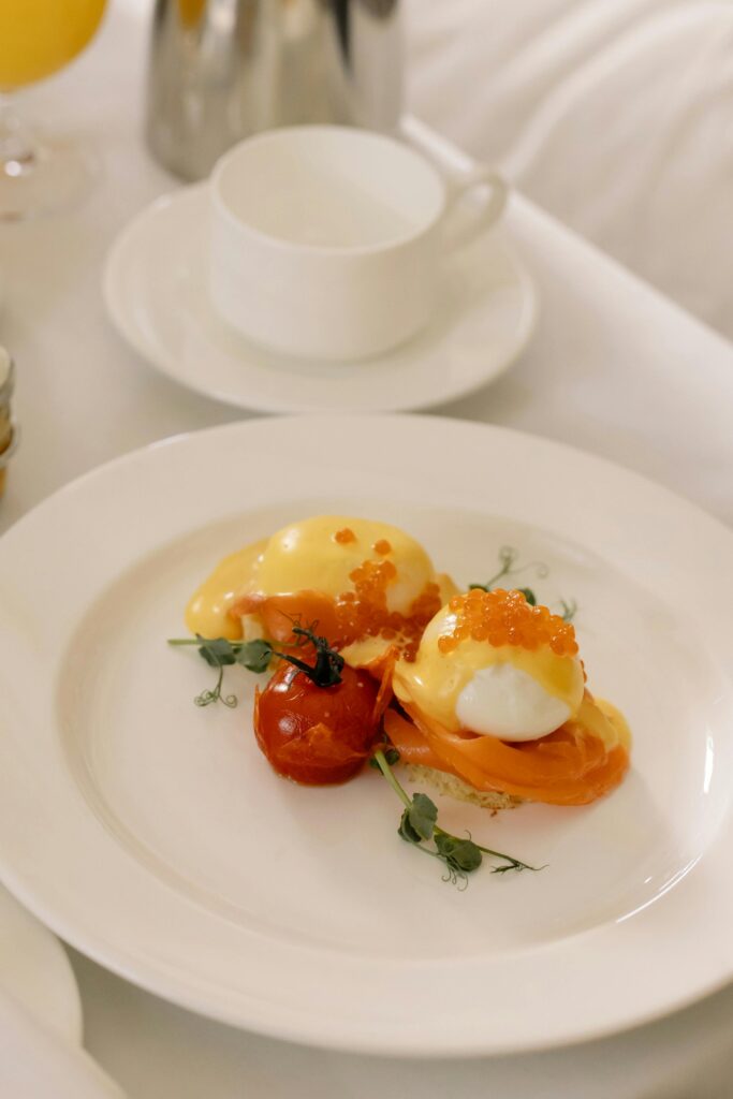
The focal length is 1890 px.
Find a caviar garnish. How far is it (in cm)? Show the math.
Pixel: (507, 623)
Endpoints: (451, 610), (574, 633)
Apparent span = √((574 − 451)² + (633 − 610)²) = 125 px
Actual span ≈ 3.7 cm
Distance from the camera = focal length × actual span ÷ apparent span = 1890 × 3.7 ÷ 125 = 55.9 cm
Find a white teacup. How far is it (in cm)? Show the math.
Pixel: (334, 238)
Endpoints: (211, 259), (501, 210)
Apparent span = √((501 − 211)² + (259 − 210)²) = 294 px
Actual span ≈ 11.0 cm
Distance from the camera = focal length × actual span ÷ apparent span = 1890 × 11.0 ÷ 294 = 70.7 cm
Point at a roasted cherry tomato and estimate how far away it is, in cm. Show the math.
Pixel: (317, 724)
Endpoints: (255, 729), (378, 720)
Apparent span = √((378 − 255)² + (729 − 720)²) = 123 px
Actual span ≈ 3.7 cm
Distance from the camera = focal length × actual span ÷ apparent span = 1890 × 3.7 ÷ 123 = 56.9 cm
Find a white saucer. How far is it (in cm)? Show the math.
Pixel: (299, 384)
Endpoints: (104, 295), (519, 349)
Apparent span = √((519 − 104)² + (349 − 295)²) = 418 px
Actual span ≈ 16.0 cm
Distance from the camera = focal length × actual span ÷ apparent span = 1890 × 16.0 ÷ 418 = 72.3 cm
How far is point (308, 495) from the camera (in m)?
0.646
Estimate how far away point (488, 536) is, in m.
0.645
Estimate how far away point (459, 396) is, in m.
0.698
